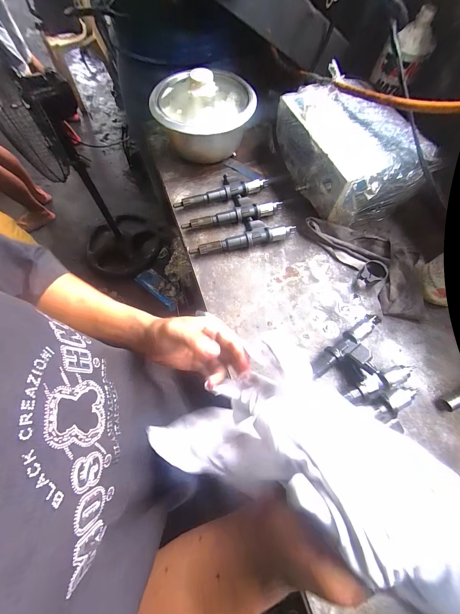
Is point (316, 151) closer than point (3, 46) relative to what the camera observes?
Yes

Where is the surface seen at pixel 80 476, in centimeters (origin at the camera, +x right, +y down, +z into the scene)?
(-10.5, 11.9, 17.2)

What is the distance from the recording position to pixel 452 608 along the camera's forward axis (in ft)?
0.336

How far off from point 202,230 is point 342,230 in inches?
11.08

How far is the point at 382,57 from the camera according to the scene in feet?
1.544

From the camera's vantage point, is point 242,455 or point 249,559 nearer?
point 249,559

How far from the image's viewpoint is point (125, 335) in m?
0.302

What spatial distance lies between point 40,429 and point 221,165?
1.964ft

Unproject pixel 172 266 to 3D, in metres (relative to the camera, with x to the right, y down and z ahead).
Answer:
(-0.193, -0.135, 0.816)

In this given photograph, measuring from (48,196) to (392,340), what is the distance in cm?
225.7

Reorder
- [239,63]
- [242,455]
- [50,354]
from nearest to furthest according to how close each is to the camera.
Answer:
[50,354] → [242,455] → [239,63]

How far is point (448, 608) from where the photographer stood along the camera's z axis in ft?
0.338

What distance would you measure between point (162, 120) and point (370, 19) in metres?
0.457

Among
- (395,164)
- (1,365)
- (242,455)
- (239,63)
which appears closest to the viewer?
(1,365)

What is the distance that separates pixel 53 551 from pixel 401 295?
531 millimetres

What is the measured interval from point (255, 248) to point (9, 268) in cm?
37.4

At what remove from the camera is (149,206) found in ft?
5.283

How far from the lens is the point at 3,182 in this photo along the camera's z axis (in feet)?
4.545

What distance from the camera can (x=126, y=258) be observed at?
1.570 meters

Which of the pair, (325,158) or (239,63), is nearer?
(325,158)

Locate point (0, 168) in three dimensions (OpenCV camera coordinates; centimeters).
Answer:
(-128.3, -77.1, 137.2)

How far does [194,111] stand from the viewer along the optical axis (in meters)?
0.538

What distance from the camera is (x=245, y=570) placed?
167 millimetres
